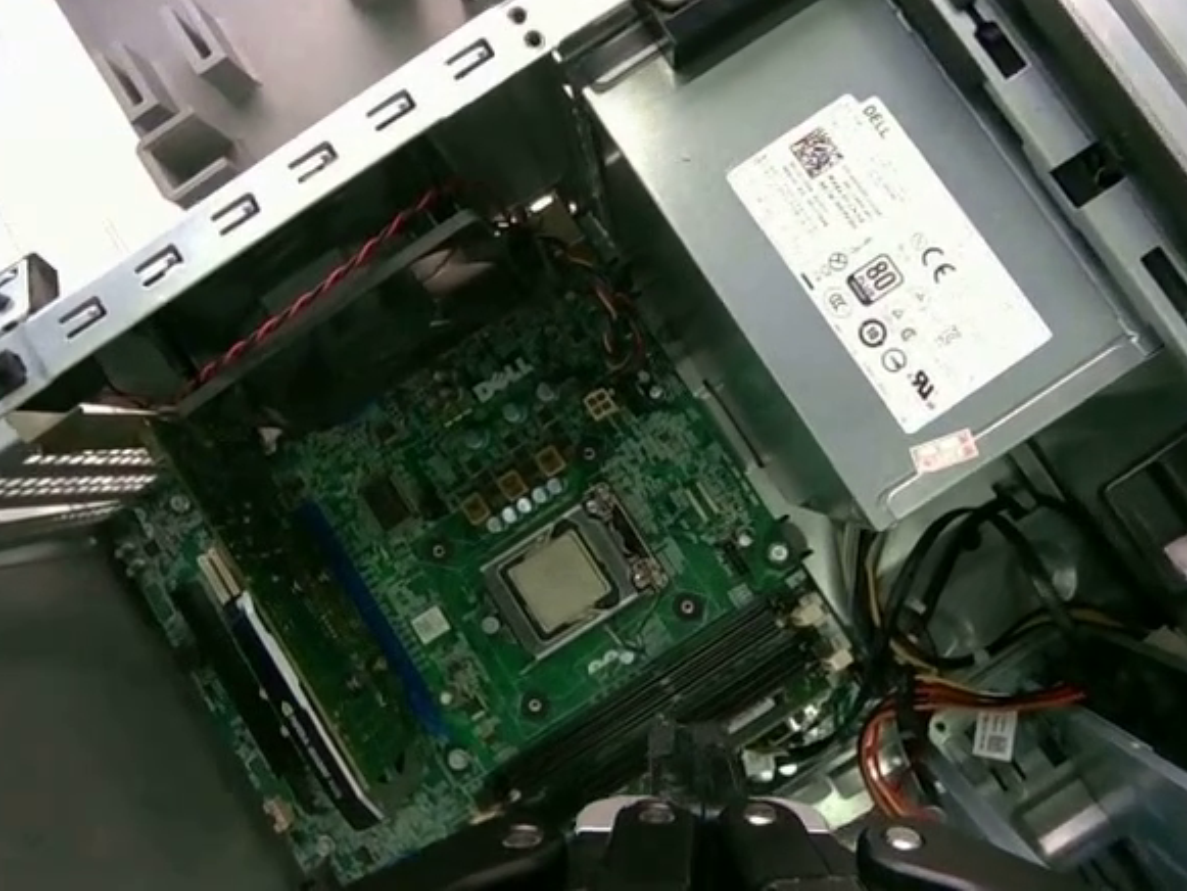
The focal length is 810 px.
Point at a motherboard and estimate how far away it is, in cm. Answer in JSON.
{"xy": [436, 605], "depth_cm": 33.8}
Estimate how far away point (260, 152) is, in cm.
36.3
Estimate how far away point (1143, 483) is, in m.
0.19
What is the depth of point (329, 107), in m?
0.36
